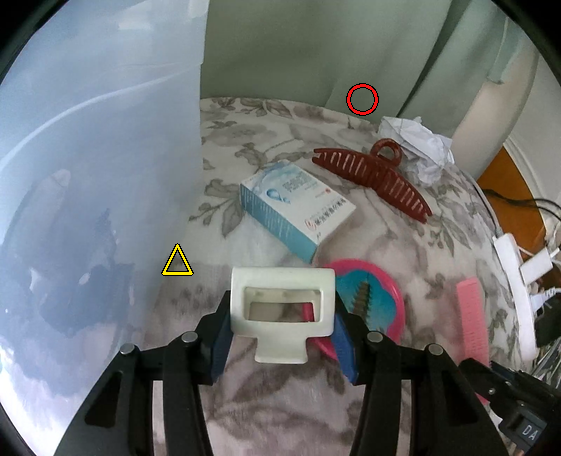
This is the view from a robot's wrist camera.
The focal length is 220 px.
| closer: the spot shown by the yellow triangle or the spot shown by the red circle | spot shown by the yellow triangle |
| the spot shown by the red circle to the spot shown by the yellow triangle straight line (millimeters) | 299 |
